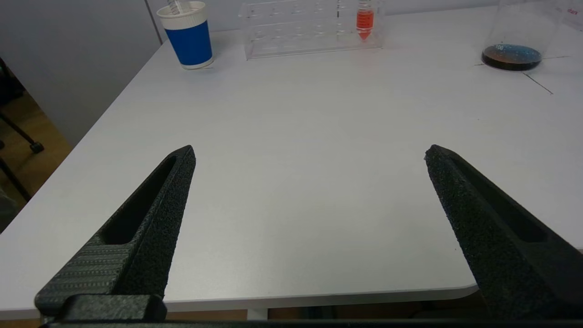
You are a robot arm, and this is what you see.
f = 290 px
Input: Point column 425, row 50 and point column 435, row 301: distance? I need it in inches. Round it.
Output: 16in.
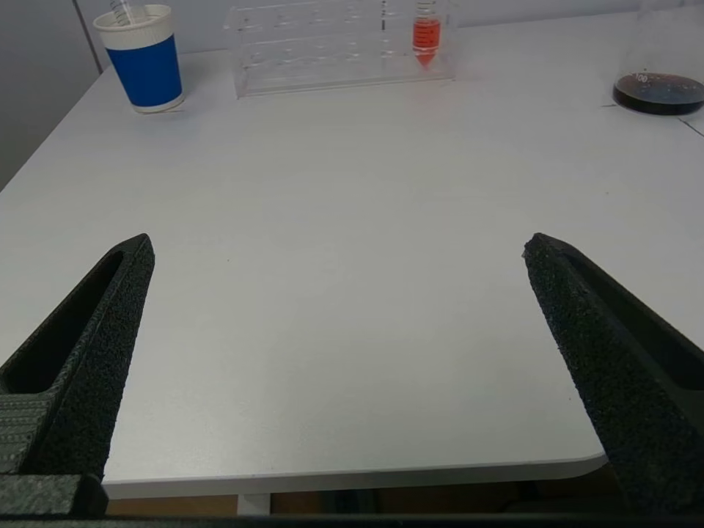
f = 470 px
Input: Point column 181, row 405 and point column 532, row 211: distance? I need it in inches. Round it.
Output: 10in.
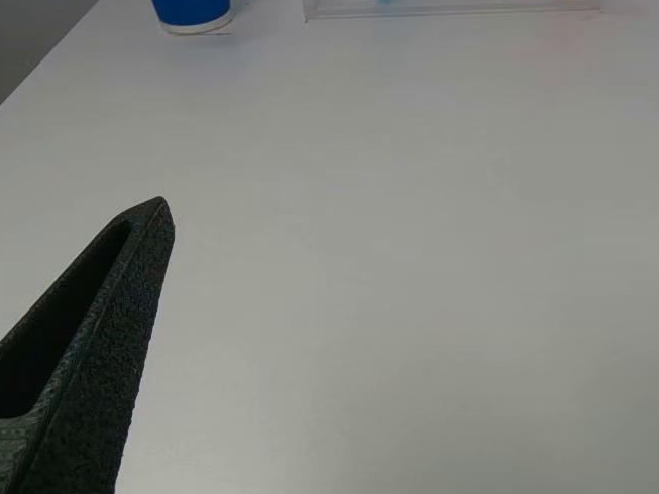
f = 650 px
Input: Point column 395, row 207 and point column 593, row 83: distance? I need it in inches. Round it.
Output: 7in.
